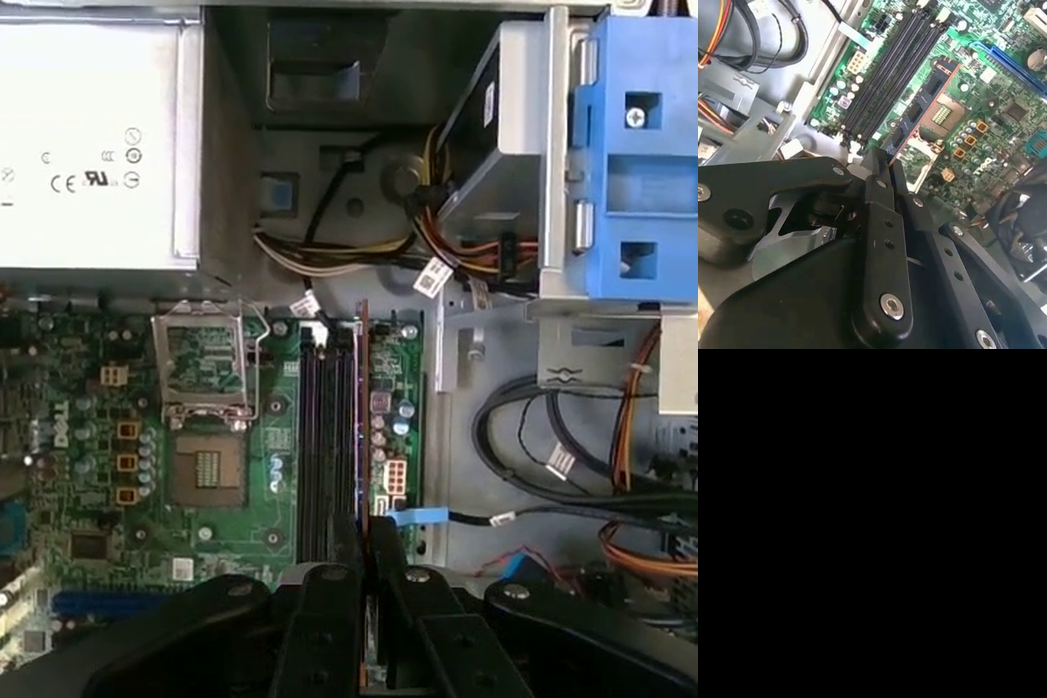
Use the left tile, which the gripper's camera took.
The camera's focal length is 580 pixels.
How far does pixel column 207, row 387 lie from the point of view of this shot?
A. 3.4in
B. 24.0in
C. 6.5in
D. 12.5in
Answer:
D. 12.5in
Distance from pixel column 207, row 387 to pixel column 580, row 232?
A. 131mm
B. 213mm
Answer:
B. 213mm
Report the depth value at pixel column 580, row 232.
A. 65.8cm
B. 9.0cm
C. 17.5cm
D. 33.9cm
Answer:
C. 17.5cm
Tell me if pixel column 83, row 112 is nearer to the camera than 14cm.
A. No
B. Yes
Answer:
A. No
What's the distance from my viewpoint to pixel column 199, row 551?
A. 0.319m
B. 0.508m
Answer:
A. 0.319m
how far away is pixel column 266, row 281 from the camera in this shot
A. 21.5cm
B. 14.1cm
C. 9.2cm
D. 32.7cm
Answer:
D. 32.7cm
